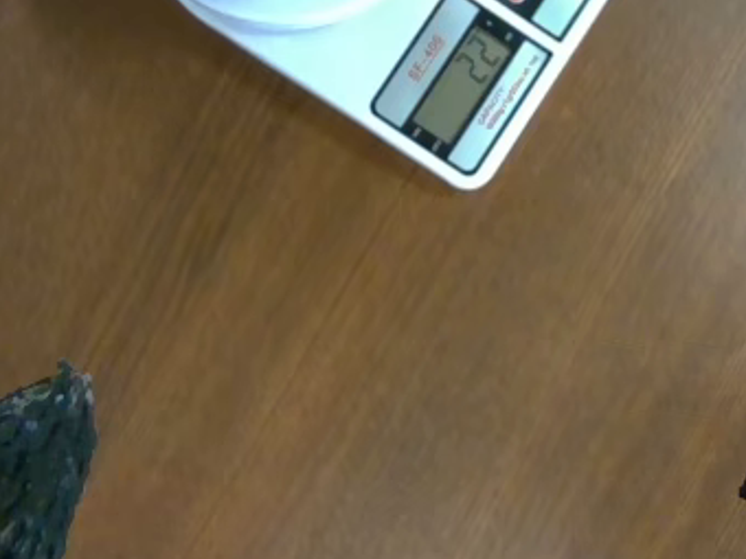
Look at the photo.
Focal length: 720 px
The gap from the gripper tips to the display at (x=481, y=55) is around 24 centimetres.
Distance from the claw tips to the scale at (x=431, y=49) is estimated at 24 centimetres.
